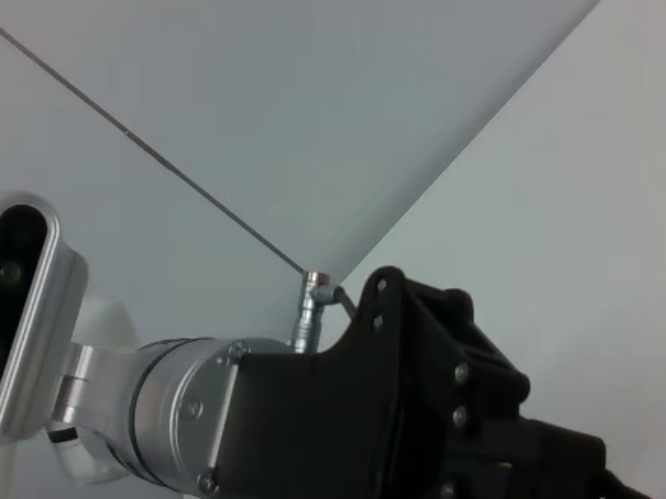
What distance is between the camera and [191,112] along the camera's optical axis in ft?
2.314

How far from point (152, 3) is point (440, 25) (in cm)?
22.7

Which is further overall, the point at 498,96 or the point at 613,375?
the point at 498,96

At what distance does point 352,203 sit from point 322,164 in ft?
0.149

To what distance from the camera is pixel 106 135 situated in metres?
0.693

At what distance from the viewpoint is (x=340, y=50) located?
0.718m

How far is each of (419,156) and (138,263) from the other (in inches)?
9.74

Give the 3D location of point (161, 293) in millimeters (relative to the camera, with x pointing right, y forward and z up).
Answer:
(-140, 750, -36)

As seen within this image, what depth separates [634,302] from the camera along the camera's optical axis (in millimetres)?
508

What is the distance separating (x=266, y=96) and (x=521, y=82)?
0.216m

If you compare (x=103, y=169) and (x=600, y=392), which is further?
(x=103, y=169)

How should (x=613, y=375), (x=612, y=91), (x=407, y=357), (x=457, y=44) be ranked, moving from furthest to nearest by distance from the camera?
(x=457, y=44) → (x=612, y=91) → (x=613, y=375) → (x=407, y=357)

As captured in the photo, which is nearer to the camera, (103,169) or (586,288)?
(586,288)

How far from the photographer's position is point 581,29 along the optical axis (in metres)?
0.729

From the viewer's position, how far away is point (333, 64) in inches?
28.37

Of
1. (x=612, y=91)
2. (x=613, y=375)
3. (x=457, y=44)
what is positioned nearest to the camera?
(x=613, y=375)

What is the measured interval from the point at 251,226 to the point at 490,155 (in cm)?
20.2

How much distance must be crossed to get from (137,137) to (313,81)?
0.144m

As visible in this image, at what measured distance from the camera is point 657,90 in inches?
23.99

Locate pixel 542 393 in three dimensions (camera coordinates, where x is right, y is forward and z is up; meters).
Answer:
(0.118, 0.521, -0.081)

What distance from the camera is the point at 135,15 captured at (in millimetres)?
667

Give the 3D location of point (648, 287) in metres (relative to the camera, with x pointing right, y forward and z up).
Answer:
(0.173, 0.507, -0.021)

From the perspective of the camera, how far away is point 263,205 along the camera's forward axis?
2.462 ft
